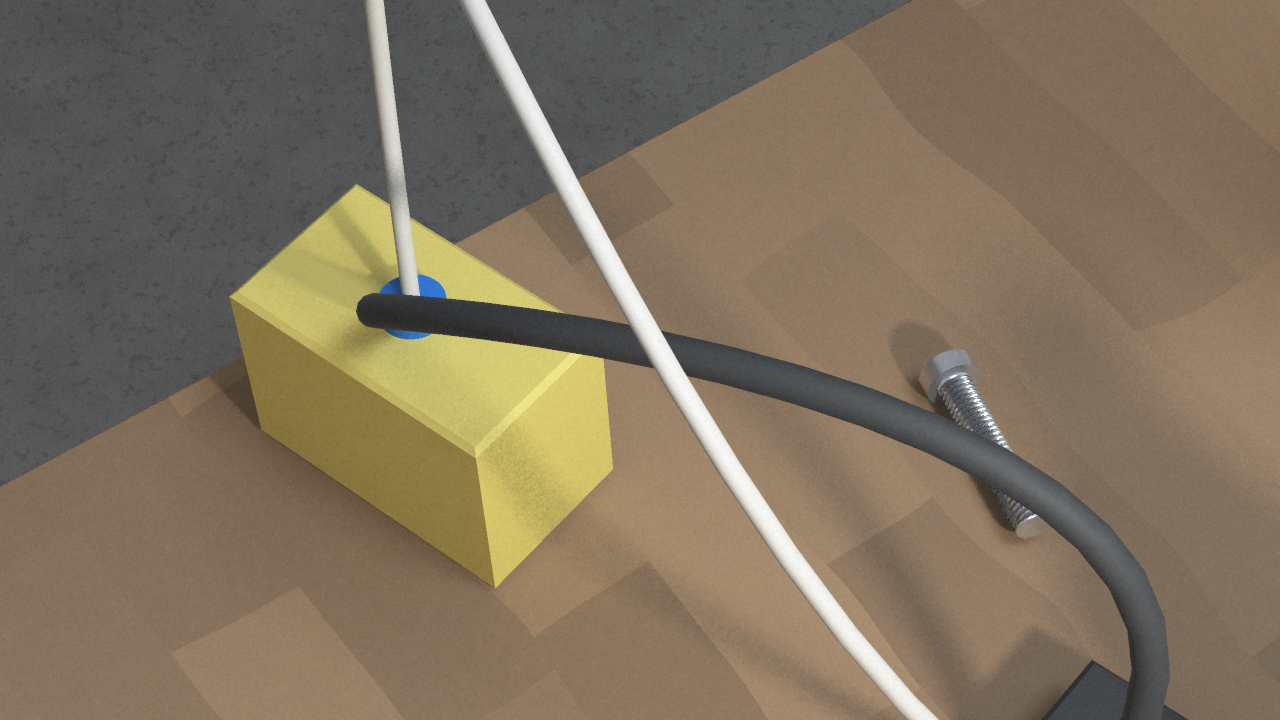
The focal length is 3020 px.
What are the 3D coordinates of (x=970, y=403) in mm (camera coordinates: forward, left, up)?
(949, -104, -14)

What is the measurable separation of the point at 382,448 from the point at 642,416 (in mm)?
96

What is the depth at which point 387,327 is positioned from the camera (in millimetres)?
832

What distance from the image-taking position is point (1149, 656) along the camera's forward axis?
76.6cm

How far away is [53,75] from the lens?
2292 mm

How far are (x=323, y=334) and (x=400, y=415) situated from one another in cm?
3.6

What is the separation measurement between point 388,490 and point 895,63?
0.25m

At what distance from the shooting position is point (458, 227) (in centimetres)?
218.1

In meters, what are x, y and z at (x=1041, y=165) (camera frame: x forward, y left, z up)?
(1.026, -0.136, 0.066)

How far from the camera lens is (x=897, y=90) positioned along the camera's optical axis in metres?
1.05

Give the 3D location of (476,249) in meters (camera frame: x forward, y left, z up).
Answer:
(1.015, 0.055, 0.037)

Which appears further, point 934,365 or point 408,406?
point 934,365

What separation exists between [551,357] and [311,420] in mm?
90

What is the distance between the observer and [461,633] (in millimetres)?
921

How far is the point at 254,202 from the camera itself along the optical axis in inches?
86.79

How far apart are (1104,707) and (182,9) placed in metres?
1.58

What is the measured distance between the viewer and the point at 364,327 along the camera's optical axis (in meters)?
0.90

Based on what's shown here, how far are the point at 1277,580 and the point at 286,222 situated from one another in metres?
1.36

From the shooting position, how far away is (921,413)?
73.6cm
